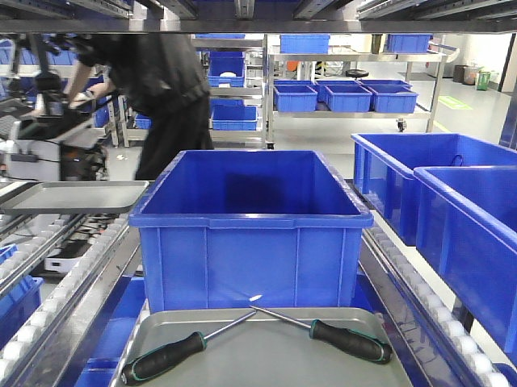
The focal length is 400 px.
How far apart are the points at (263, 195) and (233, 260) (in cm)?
44.7
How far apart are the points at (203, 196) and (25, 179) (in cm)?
123.9
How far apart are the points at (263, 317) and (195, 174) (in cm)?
50.4
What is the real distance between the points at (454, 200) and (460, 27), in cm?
67.1
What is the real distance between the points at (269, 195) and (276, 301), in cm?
44.6
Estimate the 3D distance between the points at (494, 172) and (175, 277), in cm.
64.4
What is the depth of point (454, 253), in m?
0.67
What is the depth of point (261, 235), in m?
0.59
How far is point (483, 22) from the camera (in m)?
1.05
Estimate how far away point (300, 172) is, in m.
1.02
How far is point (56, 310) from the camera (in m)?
0.66
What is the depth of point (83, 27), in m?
1.05
